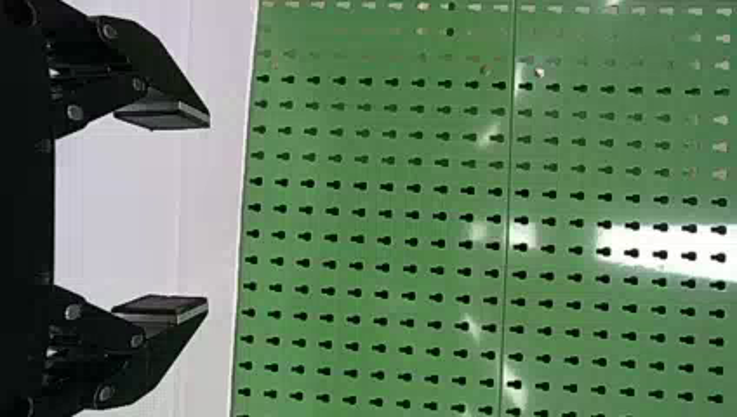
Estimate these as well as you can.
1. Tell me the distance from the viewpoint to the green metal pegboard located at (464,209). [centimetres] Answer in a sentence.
The distance from the camera to the green metal pegboard located at (464,209) is 68.9 centimeters.
